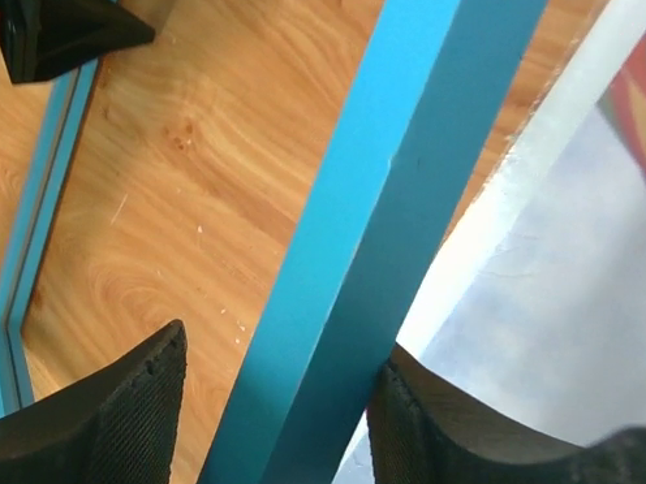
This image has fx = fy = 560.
Estimate the camera's range to point (621, 98).
=> 7.9 inches
What's the distance between point (241, 109) and point (294, 396)?
=> 8.8 inches
How much distance separates the camera from point (288, 78)?
=> 11.1 inches
